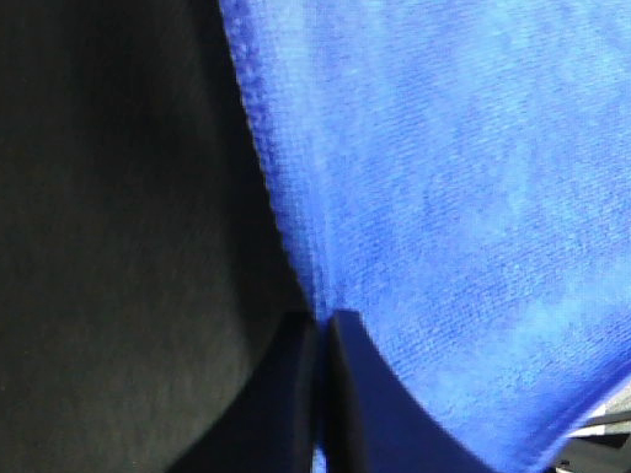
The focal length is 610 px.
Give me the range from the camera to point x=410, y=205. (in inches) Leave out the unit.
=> 6.9
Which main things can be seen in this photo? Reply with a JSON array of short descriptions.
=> ["blue fabric", "dark surface", "black gripper tips"]
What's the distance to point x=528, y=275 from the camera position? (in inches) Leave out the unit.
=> 8.0
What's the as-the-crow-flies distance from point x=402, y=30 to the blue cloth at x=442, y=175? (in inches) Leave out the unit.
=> 1.7
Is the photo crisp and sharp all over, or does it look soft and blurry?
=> Soft and blurry
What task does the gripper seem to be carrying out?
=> Handling a piece of fabric
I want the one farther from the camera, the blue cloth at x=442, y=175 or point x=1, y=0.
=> blue cloth at x=442, y=175
